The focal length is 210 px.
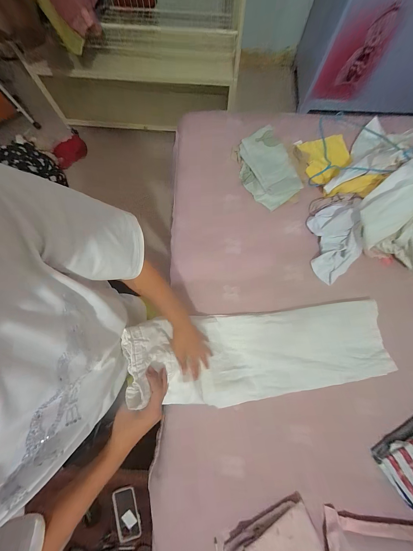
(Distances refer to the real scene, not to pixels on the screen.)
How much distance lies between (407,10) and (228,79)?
86.3cm

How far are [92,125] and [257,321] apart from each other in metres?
1.779

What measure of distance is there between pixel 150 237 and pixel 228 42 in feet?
3.532

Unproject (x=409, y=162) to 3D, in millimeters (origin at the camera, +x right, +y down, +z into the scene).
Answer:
(589, -327, 612)

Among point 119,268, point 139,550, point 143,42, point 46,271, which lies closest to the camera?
point 46,271

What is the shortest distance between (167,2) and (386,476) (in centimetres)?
231.4

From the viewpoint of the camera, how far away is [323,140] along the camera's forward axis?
81.0 cm

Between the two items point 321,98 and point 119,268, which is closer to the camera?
point 119,268

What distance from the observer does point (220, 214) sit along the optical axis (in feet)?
2.743

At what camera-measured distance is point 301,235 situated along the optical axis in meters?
0.808

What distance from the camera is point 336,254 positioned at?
0.755 m

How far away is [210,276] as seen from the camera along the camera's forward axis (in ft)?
2.597

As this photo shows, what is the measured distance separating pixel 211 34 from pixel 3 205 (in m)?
1.357

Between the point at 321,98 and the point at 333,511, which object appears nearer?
the point at 333,511

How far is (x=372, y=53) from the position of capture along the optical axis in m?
1.150

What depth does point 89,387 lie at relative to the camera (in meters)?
0.310

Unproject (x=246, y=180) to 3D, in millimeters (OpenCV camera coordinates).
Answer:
(153, -365, 809)

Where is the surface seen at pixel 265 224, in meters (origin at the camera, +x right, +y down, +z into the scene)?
(0.228, -0.195, 0.809)

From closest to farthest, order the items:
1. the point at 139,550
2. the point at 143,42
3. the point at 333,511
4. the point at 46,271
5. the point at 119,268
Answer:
the point at 46,271 → the point at 119,268 → the point at 333,511 → the point at 139,550 → the point at 143,42

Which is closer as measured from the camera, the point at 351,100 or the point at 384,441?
the point at 384,441

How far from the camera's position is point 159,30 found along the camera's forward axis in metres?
1.030

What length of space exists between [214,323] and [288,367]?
29.9 cm

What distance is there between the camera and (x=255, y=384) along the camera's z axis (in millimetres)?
701
